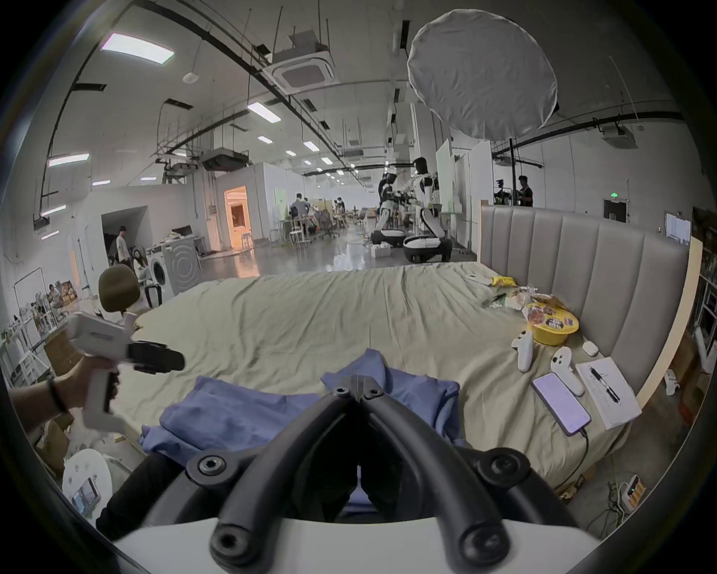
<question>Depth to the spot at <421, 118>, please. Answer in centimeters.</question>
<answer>about 464.5 cm</answer>
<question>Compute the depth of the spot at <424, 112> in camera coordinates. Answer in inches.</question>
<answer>about 178.9 in</answer>
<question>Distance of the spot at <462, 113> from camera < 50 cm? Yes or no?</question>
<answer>no</answer>
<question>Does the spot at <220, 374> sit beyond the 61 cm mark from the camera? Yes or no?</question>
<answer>no</answer>
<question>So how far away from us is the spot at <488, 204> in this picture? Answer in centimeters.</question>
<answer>about 101.9 cm</answer>
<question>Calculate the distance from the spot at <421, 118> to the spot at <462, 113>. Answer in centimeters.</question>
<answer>about 548.8 cm</answer>
